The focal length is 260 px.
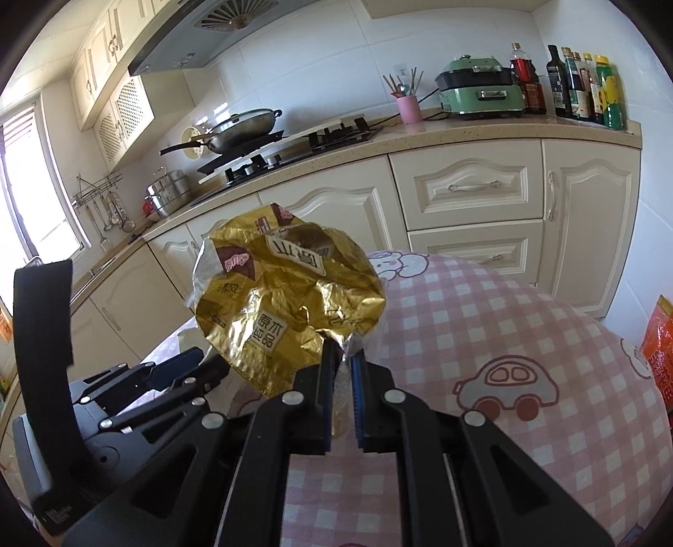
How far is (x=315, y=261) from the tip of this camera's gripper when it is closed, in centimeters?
4.9

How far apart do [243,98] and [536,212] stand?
1.362 metres

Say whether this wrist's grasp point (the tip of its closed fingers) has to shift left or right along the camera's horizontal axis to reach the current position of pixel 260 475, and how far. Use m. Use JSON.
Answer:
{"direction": "left", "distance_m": 0.019}

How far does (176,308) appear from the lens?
1.197 meters

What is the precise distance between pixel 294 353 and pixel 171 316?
1.356 m

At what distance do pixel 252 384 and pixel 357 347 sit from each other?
0.230ft

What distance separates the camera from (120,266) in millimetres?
899

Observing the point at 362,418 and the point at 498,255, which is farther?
the point at 498,255

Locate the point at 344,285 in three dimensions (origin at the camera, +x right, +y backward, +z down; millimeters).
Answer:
(3, -128, 2)

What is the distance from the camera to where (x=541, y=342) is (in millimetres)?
133

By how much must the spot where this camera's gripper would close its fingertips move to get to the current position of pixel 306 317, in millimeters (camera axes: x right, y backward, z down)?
(-18, -4, -18)

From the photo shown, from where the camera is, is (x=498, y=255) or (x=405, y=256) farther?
(x=498, y=255)

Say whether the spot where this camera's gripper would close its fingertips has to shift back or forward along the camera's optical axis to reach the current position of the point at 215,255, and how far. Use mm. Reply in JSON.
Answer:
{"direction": "forward", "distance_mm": 26}

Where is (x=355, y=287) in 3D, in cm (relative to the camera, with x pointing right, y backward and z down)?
(0.8, -12.7, 0.3)

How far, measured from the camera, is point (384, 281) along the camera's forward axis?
246 millimetres

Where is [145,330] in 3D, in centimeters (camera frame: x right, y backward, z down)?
(-95.5, -100.0, 23.9)

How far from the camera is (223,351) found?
0.148 m

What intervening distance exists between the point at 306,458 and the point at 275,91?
1.357 meters

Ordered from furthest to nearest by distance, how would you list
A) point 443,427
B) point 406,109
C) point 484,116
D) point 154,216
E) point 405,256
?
point 154,216, point 406,109, point 484,116, point 405,256, point 443,427

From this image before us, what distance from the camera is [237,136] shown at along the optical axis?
843mm

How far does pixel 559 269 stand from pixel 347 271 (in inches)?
31.82

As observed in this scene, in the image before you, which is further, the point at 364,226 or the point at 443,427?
the point at 364,226

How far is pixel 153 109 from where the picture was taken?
83.1 cm

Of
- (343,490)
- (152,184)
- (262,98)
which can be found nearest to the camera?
(343,490)

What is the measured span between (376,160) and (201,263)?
21.21 inches

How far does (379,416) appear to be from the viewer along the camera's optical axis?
0.074m

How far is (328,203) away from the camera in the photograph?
2.260 feet
